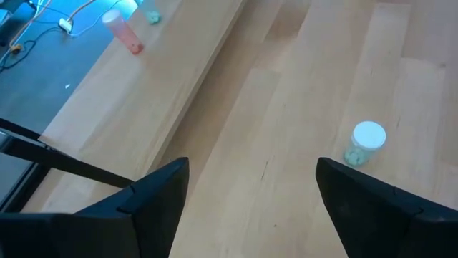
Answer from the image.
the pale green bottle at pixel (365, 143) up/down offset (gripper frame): down: 24 mm
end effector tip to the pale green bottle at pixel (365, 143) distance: 144 mm
